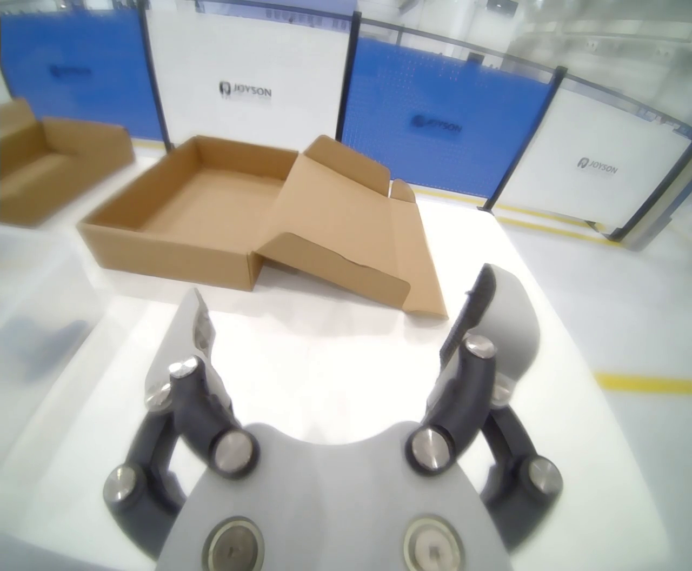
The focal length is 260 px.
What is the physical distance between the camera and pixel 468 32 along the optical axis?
5.496ft

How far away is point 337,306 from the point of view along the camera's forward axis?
343mm

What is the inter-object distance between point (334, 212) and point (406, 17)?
2.095m

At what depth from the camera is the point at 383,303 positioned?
1.123ft

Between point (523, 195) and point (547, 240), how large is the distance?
19.42 inches

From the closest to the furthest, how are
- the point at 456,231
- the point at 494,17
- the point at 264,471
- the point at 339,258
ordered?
the point at 264,471 < the point at 339,258 < the point at 456,231 < the point at 494,17

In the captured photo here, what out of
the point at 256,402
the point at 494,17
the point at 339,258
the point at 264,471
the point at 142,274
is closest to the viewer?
the point at 264,471

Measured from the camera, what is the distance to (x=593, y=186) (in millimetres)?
2374

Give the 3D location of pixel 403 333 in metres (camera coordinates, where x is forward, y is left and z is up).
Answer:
(0.328, -0.079, -0.074)

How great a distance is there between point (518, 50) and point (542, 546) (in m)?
2.637

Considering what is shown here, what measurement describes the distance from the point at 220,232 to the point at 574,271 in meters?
2.802

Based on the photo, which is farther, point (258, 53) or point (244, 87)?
point (244, 87)

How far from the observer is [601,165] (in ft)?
7.299

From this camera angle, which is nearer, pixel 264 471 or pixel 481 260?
pixel 264 471

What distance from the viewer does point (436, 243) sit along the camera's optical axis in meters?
0.482

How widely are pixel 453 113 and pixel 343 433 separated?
242.8 cm

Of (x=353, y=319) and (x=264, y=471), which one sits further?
(x=353, y=319)

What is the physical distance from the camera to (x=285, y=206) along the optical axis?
371 mm

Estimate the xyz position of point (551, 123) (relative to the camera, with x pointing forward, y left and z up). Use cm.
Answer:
(201.6, -173.3, 125.8)

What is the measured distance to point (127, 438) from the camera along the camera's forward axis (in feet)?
0.690

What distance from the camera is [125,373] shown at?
24.7 cm

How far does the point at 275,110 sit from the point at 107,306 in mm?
2244

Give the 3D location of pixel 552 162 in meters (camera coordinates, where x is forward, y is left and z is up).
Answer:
(2.240, -1.917, 1.024)
